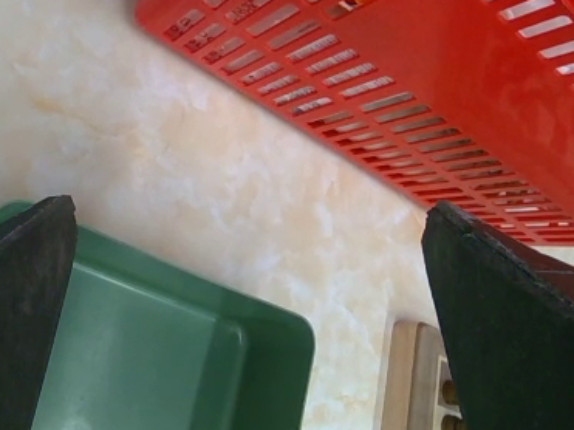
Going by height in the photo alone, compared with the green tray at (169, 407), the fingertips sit higher.
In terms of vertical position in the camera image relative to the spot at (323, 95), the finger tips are further down.
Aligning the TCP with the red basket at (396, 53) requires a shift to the right.
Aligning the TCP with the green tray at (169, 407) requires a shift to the left.
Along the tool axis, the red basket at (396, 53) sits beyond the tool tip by 15 centimeters.
